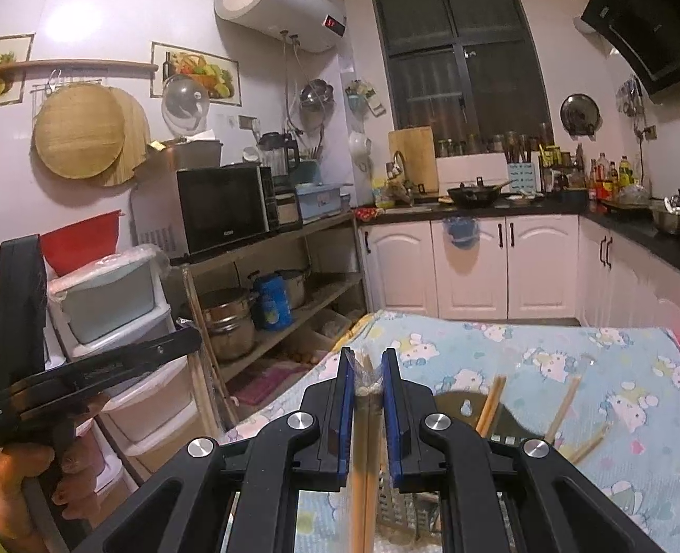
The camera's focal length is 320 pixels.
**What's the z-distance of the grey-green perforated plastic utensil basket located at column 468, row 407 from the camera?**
25.5 cm from the camera.

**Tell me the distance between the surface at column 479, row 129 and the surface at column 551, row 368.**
About 200.4 cm.

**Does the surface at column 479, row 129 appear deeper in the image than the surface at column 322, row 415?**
yes

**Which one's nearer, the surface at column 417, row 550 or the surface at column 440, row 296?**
The surface at column 417, row 550, I think.

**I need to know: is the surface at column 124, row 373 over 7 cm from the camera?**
yes

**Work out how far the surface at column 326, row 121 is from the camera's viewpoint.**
199.6 cm, roughly.

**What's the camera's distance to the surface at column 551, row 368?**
Roughly 47.1 cm.

